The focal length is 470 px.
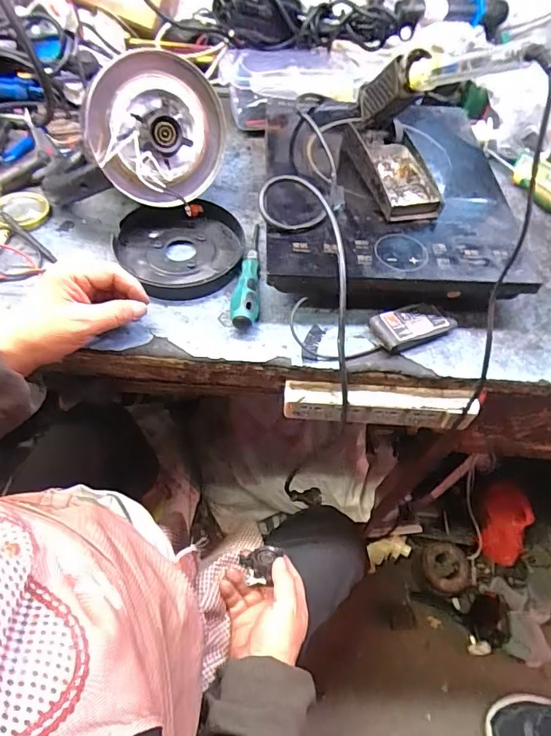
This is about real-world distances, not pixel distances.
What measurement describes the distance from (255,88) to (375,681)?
3.892 ft

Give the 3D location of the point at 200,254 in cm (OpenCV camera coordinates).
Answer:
(-9.4, -14.3, 59.9)

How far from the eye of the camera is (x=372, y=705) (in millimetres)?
1018

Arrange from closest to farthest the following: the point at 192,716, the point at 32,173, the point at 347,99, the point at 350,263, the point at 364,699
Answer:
the point at 192,716 < the point at 350,263 < the point at 32,173 < the point at 347,99 < the point at 364,699

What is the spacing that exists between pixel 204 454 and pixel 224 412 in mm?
142

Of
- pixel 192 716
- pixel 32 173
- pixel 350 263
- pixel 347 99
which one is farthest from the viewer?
pixel 347 99

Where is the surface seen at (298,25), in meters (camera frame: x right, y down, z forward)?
(0.035, -0.524, 0.726)

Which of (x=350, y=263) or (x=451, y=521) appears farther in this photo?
(x=451, y=521)

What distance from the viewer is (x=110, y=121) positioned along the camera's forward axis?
1.649ft

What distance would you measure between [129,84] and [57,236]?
0.204 meters

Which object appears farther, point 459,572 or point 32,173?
point 459,572

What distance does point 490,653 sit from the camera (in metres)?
1.064

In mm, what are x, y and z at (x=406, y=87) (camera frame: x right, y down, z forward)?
(140, -300, 507)

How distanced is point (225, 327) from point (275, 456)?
53.5 cm

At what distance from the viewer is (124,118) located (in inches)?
19.82

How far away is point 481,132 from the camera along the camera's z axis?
0.786m

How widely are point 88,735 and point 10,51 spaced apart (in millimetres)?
806

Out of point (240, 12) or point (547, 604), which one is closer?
point (240, 12)

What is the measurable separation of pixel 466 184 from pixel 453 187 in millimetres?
27

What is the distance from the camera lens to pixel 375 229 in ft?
1.799

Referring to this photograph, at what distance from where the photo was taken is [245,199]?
674mm

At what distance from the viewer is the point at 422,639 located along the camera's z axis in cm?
110.5

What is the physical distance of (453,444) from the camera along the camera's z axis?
69.1cm
